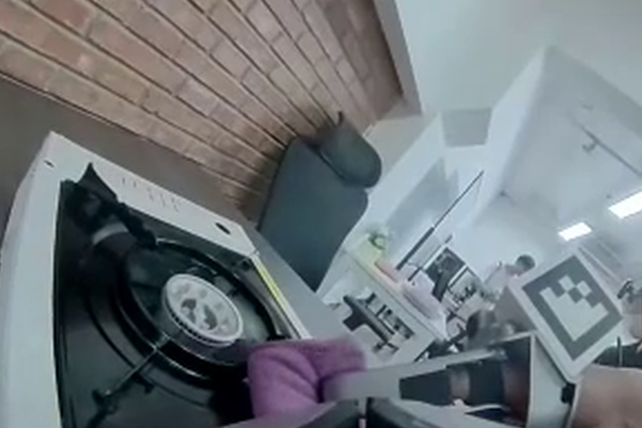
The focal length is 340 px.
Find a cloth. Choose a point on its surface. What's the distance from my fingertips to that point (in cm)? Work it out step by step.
Where the fingertips would meet: at (380, 392), depth ≈ 11.0 cm
Cloth: at (302, 377), depth ≈ 19.2 cm
Forward = object depth - fingertip depth = 19.2 - 11.0 = 8.2 cm
Right of the fingertips ≈ -4.1 cm
Down from the fingertips ≈ 3.1 cm
Total distance = √(forward² + right² + down²) = √(8.2² + (-4.1)² + 3.1²) = 9.7 cm
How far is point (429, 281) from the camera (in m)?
3.521
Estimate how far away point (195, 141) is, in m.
0.803
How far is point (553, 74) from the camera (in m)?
1.514
